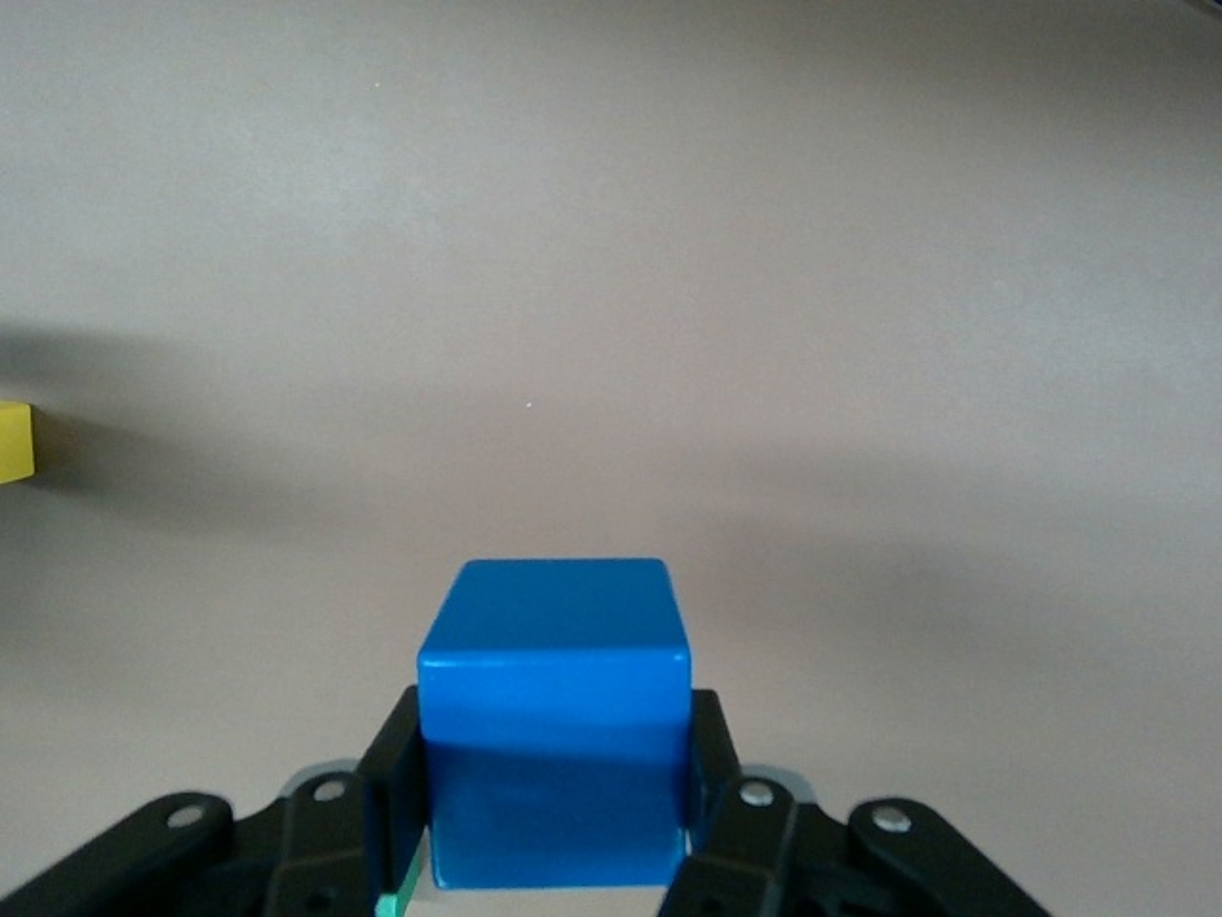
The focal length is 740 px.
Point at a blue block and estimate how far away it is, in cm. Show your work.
Position in the image: (554, 663)
Edges: (423, 725), (688, 721)
Size in pixels = sqrt((688 - 423)^2 + (725 - 721)^2) = 265 px
Actual size ≈ 4.8 cm
Depth = focal length * actual size / size in pixels = 740 * 4.8 / 265 = 13.4 cm
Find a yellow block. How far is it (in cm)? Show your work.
Position in the image: (14, 415)
Edges: (17, 404), (17, 478)
Size in pixels = 478 - 404 = 74 px
Actual size ≈ 4.9 cm
Depth = focal length * actual size / size in pixels = 740 * 4.9 / 74 = 49.0 cm
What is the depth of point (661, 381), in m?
0.474
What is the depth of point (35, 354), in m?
0.482
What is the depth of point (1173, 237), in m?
0.448
